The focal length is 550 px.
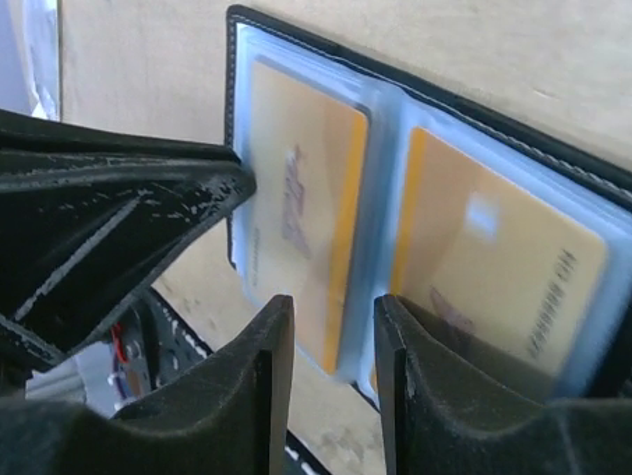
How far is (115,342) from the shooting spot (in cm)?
44.1

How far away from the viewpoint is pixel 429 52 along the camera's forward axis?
0.123 metres

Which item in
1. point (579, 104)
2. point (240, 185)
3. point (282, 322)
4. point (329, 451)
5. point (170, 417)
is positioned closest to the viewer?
point (170, 417)

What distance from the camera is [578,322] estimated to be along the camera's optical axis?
0.313 feet

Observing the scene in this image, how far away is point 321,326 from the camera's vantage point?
16.8 cm

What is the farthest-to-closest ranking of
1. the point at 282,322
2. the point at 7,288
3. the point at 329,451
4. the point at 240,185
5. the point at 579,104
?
the point at 329,451
the point at 240,185
the point at 7,288
the point at 282,322
the point at 579,104

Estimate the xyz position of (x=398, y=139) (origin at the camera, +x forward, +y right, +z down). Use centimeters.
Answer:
(12.9, 2.0, -2.3)

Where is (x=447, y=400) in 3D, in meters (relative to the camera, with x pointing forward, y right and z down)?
(0.077, 0.019, 0.023)

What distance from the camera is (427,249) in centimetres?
12.7

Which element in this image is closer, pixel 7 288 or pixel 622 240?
pixel 622 240

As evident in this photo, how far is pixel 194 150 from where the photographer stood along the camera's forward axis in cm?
17.6

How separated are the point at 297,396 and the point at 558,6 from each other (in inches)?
6.88

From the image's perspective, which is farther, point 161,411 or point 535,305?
point 535,305

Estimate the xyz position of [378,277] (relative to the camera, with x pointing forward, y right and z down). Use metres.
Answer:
(0.147, 0.017, 0.011)

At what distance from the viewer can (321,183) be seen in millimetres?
151

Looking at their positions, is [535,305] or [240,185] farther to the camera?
[240,185]

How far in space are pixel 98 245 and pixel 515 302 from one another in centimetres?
12.2

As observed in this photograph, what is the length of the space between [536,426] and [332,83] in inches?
4.58

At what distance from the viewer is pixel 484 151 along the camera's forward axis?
0.109m

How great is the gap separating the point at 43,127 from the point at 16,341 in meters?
0.063

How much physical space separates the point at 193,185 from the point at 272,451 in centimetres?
9.7

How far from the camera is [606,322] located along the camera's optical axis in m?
0.092

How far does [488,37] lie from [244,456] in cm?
9.0
